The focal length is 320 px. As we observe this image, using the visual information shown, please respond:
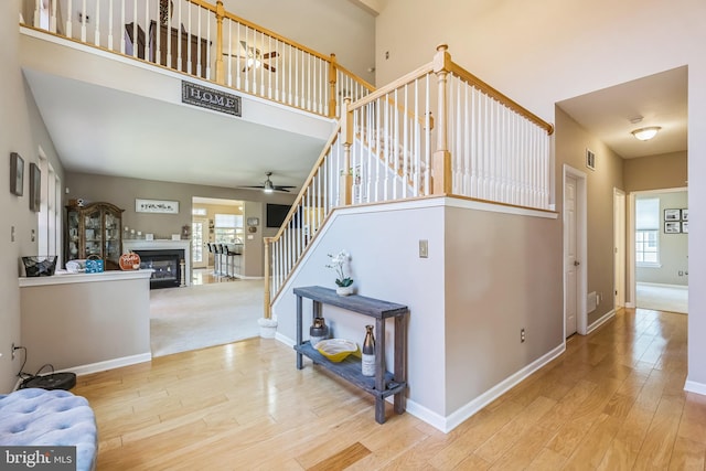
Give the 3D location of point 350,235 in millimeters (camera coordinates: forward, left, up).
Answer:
(2863, 25, 0)

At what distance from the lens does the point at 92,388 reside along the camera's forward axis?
2.61 m

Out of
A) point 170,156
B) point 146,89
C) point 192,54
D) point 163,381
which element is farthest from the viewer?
point 170,156

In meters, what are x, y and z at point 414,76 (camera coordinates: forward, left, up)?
(2.34, -0.45, 1.17)

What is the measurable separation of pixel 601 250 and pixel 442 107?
4054 mm

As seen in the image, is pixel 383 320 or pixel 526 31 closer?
pixel 383 320

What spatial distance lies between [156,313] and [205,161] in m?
2.76

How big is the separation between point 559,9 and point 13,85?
197 inches

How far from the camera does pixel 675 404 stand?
7.86 ft

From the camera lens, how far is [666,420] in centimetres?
218

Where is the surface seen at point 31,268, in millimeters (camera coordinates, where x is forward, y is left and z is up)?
(2654, 2674, -275)

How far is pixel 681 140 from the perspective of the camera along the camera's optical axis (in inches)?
181

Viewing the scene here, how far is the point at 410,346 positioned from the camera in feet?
7.45

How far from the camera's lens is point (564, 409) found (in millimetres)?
2311

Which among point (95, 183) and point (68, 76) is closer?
point (68, 76)

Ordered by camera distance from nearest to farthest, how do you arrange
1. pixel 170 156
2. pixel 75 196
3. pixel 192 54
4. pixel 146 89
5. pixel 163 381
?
pixel 163 381
pixel 146 89
pixel 192 54
pixel 170 156
pixel 75 196

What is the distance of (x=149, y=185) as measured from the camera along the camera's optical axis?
24.7 feet

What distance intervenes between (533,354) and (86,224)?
7.95 meters

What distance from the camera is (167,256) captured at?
763cm

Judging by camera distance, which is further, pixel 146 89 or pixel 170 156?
pixel 170 156

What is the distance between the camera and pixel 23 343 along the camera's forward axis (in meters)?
2.64

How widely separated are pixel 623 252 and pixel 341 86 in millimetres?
5667

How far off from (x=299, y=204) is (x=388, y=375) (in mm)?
2162
